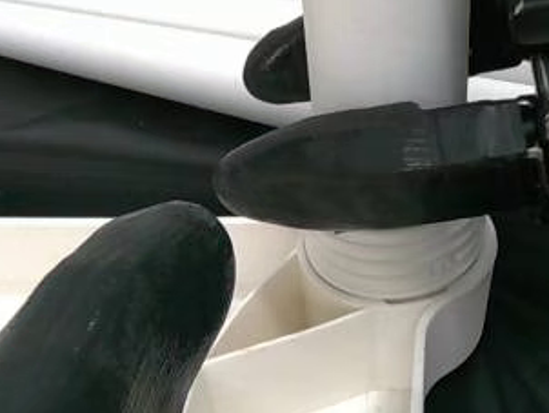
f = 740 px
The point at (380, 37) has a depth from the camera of 15 centimeters.
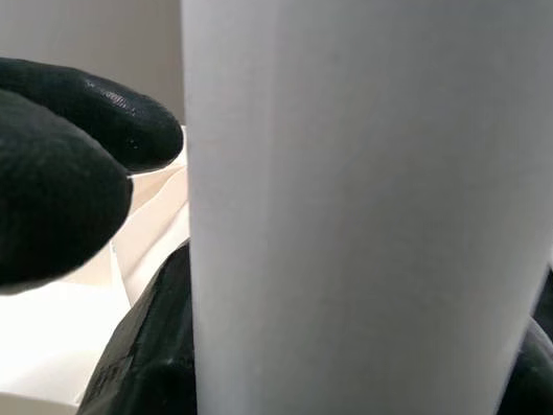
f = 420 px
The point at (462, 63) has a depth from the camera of 4 centimeters.
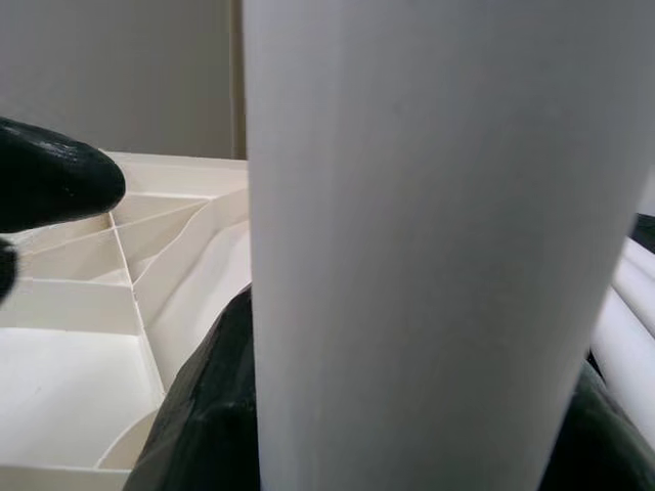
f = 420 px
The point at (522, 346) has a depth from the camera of 6 centimeters.
